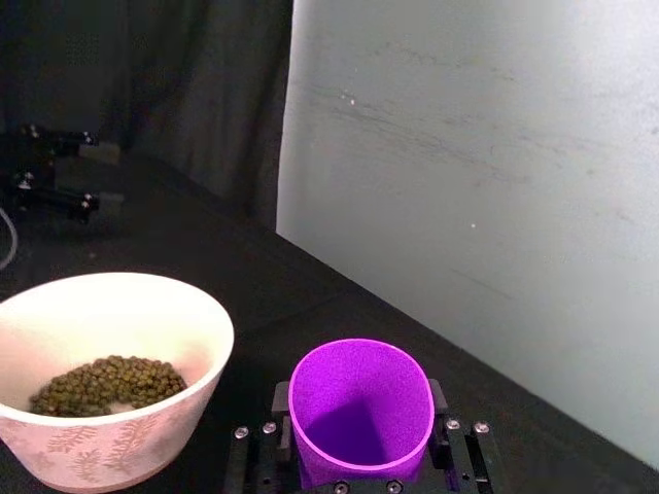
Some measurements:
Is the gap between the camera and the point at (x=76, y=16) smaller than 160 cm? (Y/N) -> Y
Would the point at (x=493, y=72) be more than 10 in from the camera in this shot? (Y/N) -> Y
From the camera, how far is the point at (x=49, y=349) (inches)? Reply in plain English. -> Relative to the camera, the point at (x=49, y=349) sits at a depth of 10.0 in.
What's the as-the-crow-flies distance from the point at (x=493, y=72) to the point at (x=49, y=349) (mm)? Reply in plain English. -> A straight line from the point at (x=493, y=72) to the point at (x=49, y=349) would be 668 mm long.
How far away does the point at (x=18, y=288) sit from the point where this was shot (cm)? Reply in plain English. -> The point at (x=18, y=288) is at a depth of 39.4 cm.
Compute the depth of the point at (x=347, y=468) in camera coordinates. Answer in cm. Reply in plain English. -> The range from the camera to the point at (x=347, y=468) is 11.8 cm.
